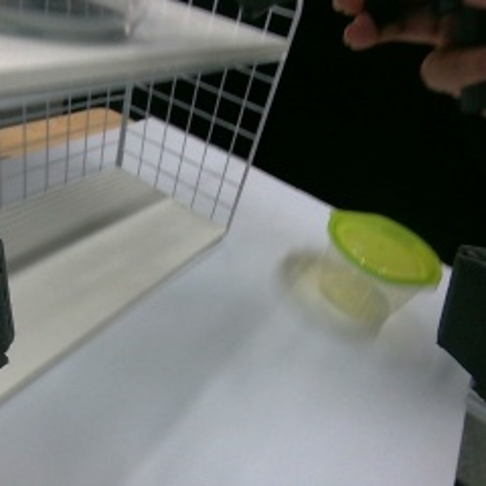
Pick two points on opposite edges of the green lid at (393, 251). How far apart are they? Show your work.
True span ≈ 10.4 cm
Endpoints: (329, 224), (441, 272)
Apparent span = sqrt((441 - 329)^2 + (272 - 224)^2) = 122 px
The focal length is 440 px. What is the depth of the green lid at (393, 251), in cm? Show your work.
Depth = focal length * true span / apparent span = 440 * 10.4 / 122 = 37.5 cm
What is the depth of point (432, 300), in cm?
45.6
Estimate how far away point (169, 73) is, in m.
0.241
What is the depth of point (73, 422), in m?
0.268
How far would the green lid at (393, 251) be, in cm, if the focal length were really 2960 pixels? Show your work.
Depth = focal length * true span / apparent span = 2960 * 10.4 / 122 = 252.3 cm
